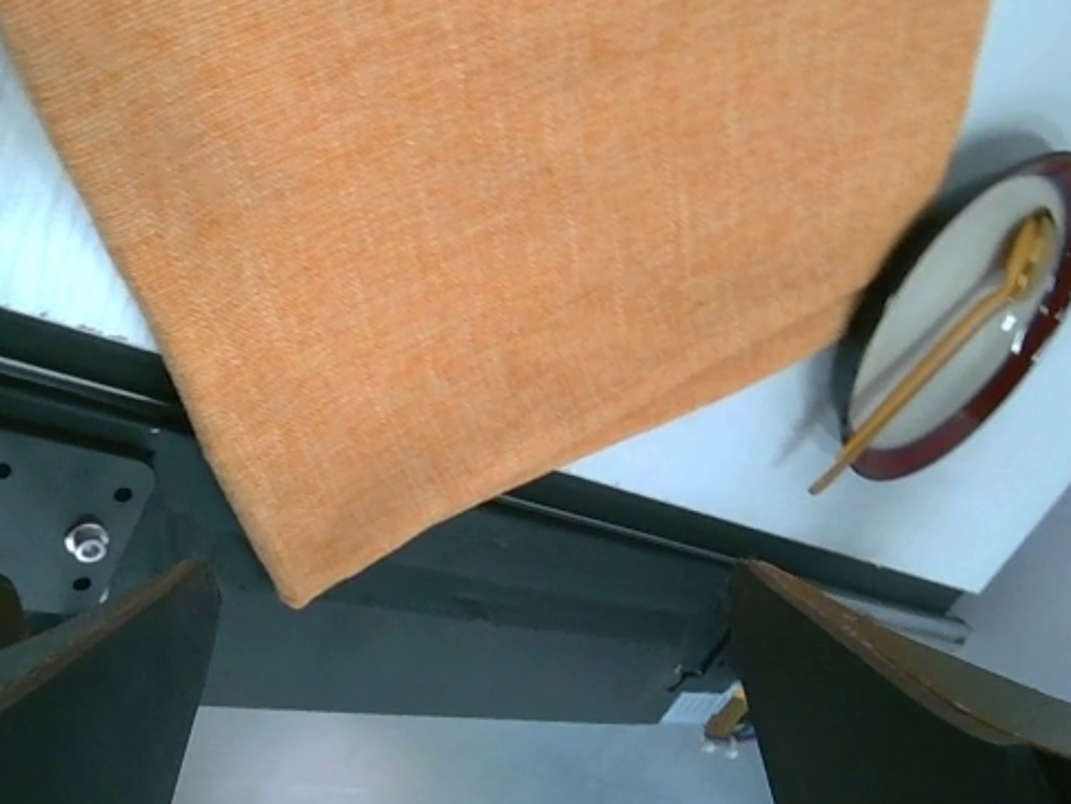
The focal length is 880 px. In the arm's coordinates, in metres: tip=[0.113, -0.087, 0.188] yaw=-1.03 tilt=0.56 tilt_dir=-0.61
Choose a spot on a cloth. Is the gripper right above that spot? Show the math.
Cloth: pixel (461, 203)
Spot straight below the gripper: (207, 235)
Error right in the image ~ 0.089 m
Error up in the image ~ -0.010 m (measured parallel to the ground, though from here the point appears above the landing spot)
Image right, in the arm's axes = (cos(yaw), sin(yaw)) = (cos(-1.03), sin(-1.03)) = (0.515, -0.857)
Image up, in the arm's axes = (-sin(yaw), cos(yaw)) = (0.857, 0.515)
Move = error right * image right + error up * image up = 0.089 * (0.515, -0.857) + (-0.010) * (0.857, 0.515) = (0.037, -0.081) m
Goal = tip + move = (0.113, -0.087) + (0.037, -0.081) = (0.150, -0.168) m
Distance to move = sqrt(0.037**2 + (-0.081)**2) = 0.089 m
Lined up (within 0.02 m)? 0.089 >= 0.02, so no
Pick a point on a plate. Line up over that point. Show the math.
Plate: pixel (945, 267)
Spot straight below the gripper: (207, 235)
Error right in the image ~ 0.379 m
Error up in the image ~ -0.097 m
Image right, in the arm's axes = (cos(yaw), sin(yaw)) = (cos(-1.03), sin(-1.03)) = (0.515, -0.857)
Image up, in the arm's axes = (-sin(yaw), cos(yaw)) = (0.857, 0.515)
Move = error right * image right + error up * image up = 0.379 * (0.515, -0.857) + (-0.097) * (0.857, 0.515) = (0.112, -0.375) m
Goal = tip + move = (0.113, -0.087) + (0.112, -0.375) = (0.225, -0.462) m
Distance to move = sqrt(0.112**2 + (-0.375)**2) = 0.391 m
Lined up before the move (within 0.02 m)? 0.391 >= 0.02, so no
